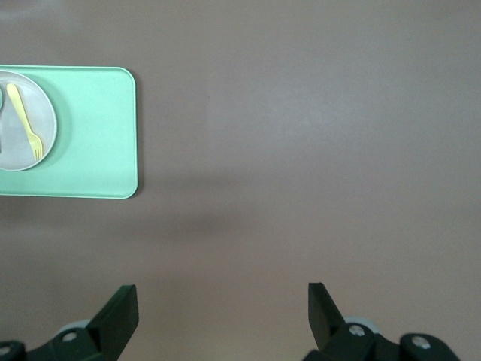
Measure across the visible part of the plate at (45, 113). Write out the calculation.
Actual size ≈ 18.3 cm
Edge pixels: (28, 78), (28, 168)
Apparent size = 168 - 78 = 90 px
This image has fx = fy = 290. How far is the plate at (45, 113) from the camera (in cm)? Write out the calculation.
Depth = focal length * actual size / apparent size = 290 * 18.3 / 90 = 59.0 cm
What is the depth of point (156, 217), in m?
0.62
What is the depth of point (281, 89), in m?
0.58
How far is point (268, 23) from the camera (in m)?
0.56
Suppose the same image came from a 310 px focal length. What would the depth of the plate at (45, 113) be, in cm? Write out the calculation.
Depth = focal length * actual size / apparent size = 310 * 18.3 / 90 = 63.0 cm
